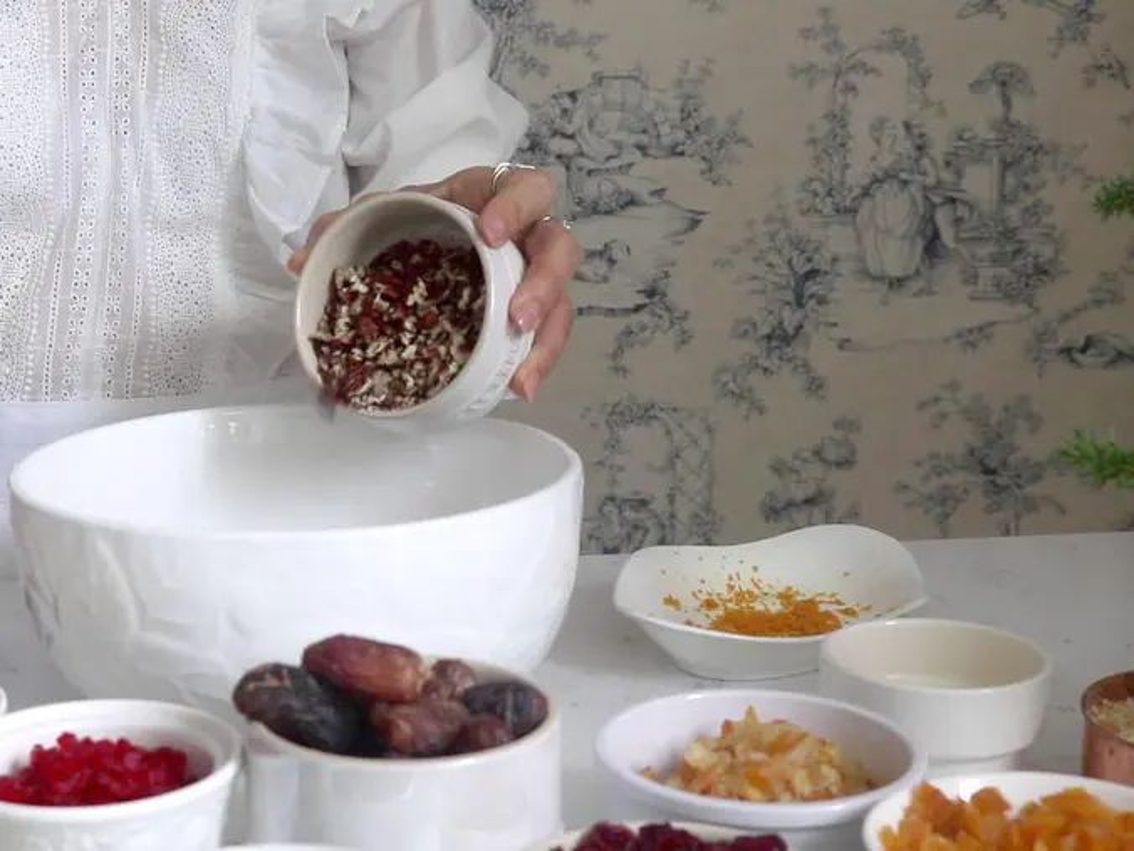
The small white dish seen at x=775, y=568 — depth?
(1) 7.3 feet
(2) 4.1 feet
2
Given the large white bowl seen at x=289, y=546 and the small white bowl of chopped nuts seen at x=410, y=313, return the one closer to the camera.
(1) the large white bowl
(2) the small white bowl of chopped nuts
1
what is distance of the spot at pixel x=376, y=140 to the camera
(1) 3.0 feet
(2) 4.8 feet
2
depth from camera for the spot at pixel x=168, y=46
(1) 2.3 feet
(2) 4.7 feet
2
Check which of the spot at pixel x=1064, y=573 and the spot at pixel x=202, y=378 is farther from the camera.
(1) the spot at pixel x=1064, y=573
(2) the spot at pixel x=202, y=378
2
